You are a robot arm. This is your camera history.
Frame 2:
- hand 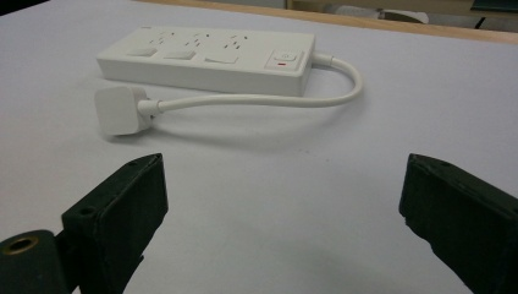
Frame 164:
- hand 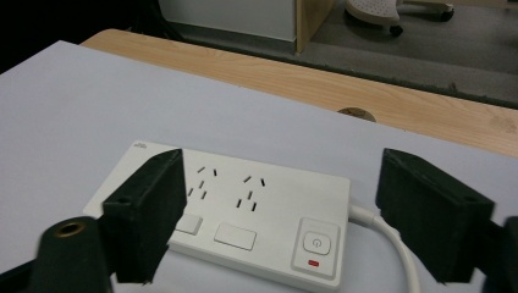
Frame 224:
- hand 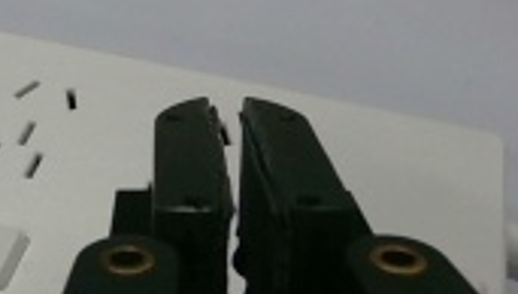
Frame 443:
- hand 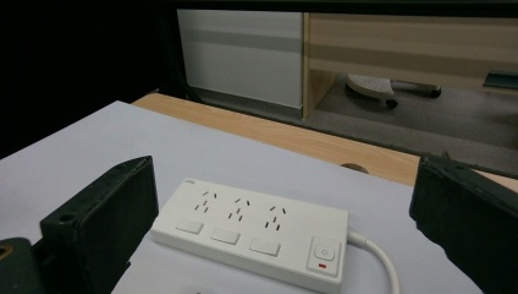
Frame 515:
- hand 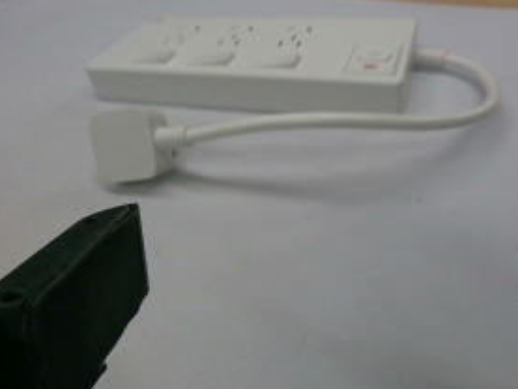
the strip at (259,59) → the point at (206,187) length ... 93mm
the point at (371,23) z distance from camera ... 263mm
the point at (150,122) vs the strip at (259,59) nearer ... the point at (150,122)
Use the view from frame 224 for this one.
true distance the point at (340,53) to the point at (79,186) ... 106mm
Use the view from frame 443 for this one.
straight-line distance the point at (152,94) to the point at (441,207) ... 713mm
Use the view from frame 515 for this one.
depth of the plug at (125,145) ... 204mm
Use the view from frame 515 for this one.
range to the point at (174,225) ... 191mm
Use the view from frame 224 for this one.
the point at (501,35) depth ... 235mm
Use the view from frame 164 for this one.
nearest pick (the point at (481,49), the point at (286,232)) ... the point at (286,232)
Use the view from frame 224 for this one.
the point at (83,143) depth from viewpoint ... 166mm
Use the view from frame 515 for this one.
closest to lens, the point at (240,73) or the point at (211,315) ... the point at (211,315)
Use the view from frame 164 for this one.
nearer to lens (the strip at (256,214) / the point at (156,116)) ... the strip at (256,214)
